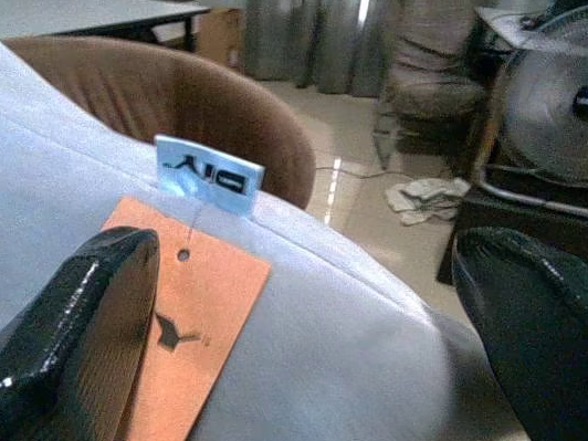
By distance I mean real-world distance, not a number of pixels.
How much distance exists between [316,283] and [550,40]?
46.46 inches

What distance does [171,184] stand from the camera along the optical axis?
0.445 ft

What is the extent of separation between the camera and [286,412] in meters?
0.101

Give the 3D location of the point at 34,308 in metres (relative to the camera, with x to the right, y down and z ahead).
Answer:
(-0.039, 0.013, 0.066)

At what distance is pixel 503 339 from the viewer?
0.088m

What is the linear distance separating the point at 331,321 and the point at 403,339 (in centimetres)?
1.8

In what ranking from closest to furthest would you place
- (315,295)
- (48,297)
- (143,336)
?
(48,297) < (143,336) < (315,295)

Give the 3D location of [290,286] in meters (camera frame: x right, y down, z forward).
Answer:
(-0.001, 0.017, 0.120)

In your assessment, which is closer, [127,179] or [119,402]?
[119,402]

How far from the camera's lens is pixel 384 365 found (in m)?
0.100

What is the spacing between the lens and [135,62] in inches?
37.51

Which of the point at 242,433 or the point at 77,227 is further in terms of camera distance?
the point at 77,227

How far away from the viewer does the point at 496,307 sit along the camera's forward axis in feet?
0.294

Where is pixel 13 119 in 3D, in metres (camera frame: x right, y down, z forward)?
(-0.094, -0.034, 0.146)

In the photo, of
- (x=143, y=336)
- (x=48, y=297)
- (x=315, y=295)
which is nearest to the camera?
(x=48, y=297)

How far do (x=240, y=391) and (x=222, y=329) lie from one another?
15mm

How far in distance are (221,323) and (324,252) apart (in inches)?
1.51

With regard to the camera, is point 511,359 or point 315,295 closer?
point 511,359

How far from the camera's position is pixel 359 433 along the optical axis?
9.9 centimetres

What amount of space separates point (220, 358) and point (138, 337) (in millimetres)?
23

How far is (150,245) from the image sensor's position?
0.299 ft

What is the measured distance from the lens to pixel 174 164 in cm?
13.4

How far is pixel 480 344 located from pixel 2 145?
146mm
